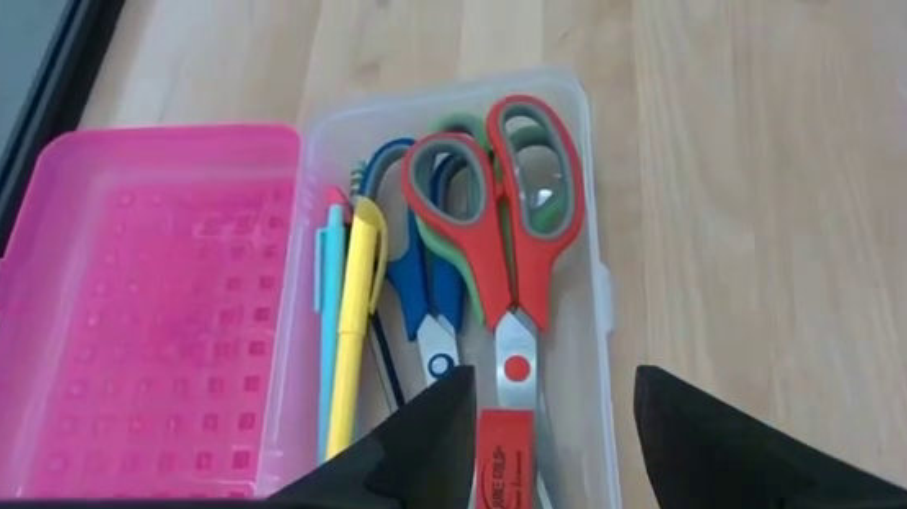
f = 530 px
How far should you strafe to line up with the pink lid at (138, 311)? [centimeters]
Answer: 19.5 to the left
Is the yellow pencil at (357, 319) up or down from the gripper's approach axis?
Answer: down
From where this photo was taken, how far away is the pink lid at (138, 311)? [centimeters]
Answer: 26.1
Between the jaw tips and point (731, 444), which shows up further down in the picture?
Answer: point (731, 444)
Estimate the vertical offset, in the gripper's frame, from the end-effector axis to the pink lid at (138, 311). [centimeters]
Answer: 3.9 down
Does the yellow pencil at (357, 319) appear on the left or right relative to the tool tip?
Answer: left
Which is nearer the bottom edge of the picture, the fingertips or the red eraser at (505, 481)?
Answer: the red eraser at (505, 481)
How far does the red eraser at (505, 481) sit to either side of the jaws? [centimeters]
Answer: 1.2 to the left
